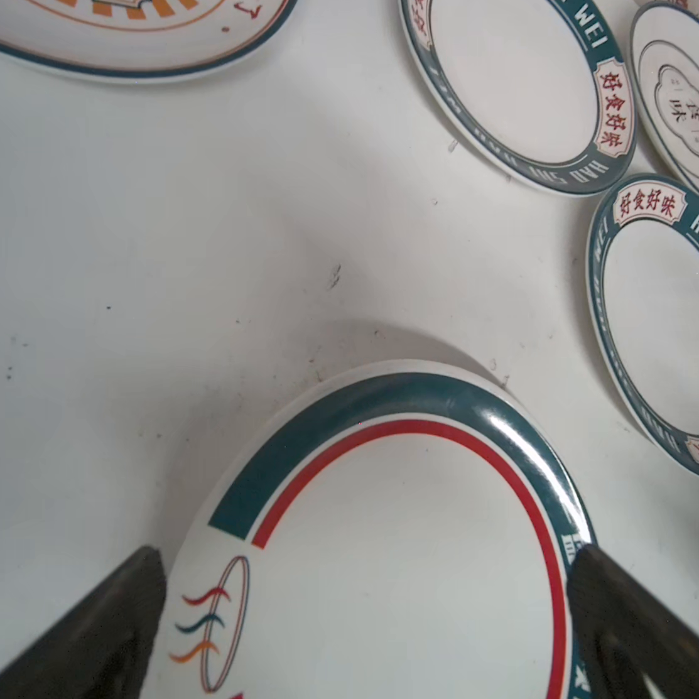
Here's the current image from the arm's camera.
1. Give me the range from the camera to the plate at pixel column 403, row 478. (Unit: centimetres)
17.7 cm.
2. Should the TCP slide left or right to align with the plate?
Right.
